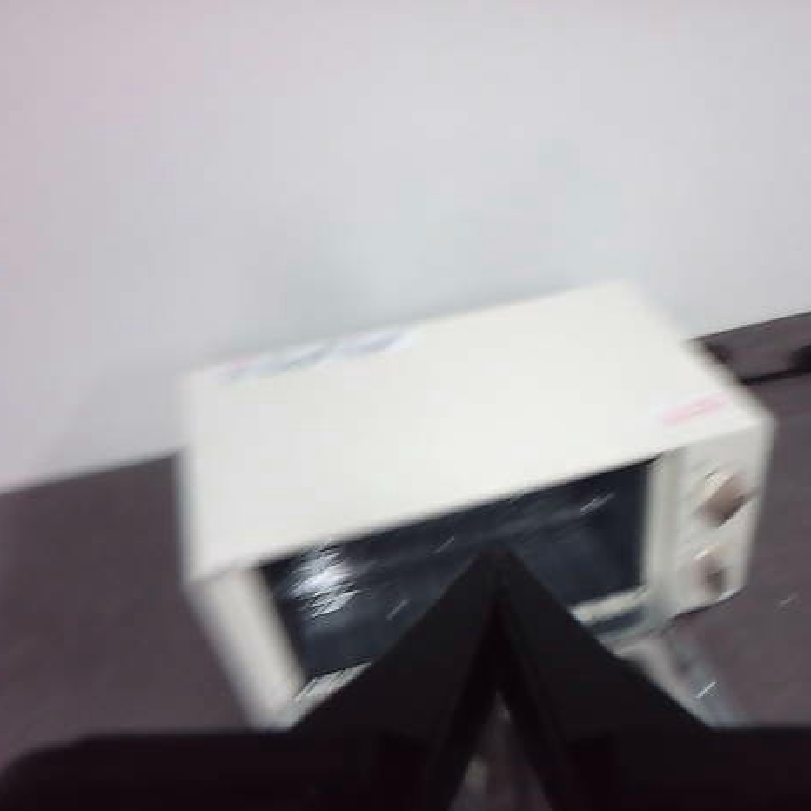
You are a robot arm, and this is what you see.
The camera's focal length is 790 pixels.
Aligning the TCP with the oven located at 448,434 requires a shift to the left.
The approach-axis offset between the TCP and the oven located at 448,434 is 0.371 meters.
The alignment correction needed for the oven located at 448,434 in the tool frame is 0.032 meters to the left and 0.118 meters down.
